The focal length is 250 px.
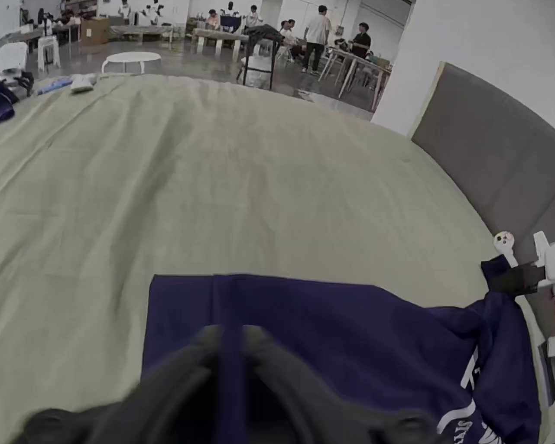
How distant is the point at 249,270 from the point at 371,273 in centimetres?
15.5

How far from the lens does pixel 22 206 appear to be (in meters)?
0.183

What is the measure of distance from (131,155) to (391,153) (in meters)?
0.663

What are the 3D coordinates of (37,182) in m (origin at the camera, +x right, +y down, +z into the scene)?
(-0.310, -0.056, 0.214)

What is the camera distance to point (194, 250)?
0.763 feet

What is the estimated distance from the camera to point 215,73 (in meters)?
2.920

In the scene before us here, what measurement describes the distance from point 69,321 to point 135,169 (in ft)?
0.710

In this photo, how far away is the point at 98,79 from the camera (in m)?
0.551

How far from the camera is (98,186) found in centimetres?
24.7

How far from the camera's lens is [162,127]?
391 mm

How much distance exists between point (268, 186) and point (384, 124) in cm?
123.5

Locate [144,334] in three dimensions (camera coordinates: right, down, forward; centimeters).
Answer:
(-10.1, 8.9, 16.1)

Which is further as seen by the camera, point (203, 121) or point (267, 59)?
point (267, 59)

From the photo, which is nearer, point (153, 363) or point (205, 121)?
point (153, 363)

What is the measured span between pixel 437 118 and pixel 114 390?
45.43 inches

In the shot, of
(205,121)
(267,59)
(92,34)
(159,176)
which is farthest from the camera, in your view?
(92,34)

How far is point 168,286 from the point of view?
0.633 ft

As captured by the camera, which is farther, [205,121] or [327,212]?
[205,121]

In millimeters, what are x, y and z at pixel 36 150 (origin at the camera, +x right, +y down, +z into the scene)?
(-379, -121, 252)

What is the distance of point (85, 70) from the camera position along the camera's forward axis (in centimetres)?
220.8

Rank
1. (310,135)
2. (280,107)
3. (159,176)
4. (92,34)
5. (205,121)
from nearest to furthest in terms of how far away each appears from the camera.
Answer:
(159,176) → (205,121) → (310,135) → (280,107) → (92,34)

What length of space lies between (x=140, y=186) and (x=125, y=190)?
0.063ft

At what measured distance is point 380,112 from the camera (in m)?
1.317
